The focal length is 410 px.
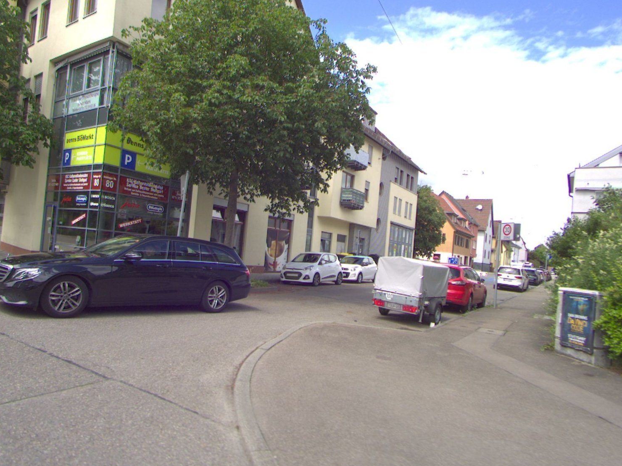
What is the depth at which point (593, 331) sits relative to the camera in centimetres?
681

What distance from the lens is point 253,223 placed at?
20.3 meters

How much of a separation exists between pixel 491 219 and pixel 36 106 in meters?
77.7

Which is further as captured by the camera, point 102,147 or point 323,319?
point 102,147

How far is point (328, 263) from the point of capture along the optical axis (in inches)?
751

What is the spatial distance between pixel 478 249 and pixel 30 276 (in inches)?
2991

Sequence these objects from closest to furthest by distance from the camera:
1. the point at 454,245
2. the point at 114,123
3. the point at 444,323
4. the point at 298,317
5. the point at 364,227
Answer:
1. the point at 298,317
2. the point at 444,323
3. the point at 114,123
4. the point at 364,227
5. the point at 454,245

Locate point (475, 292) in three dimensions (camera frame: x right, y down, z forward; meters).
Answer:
(5.46, 1.91, 14.09)

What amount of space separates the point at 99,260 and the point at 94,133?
9384 millimetres

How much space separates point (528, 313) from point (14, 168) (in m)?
20.8

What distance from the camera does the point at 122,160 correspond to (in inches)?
567

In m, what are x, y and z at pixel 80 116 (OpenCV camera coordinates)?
(-8.47, -4.14, 14.89)

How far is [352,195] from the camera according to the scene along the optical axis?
28.6 metres

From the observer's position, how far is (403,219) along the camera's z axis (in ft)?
136

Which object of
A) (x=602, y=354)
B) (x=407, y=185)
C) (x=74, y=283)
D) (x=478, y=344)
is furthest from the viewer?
(x=407, y=185)

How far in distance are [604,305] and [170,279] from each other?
7.25m

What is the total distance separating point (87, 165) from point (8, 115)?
3056mm

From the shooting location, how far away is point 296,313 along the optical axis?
987 cm

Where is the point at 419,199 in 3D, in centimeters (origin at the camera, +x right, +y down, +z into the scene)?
(1208, -357, 4719)

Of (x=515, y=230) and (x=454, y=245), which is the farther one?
(x=454, y=245)

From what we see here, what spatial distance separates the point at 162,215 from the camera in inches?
630

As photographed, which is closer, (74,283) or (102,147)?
(74,283)

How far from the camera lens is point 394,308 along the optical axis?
10.2 metres
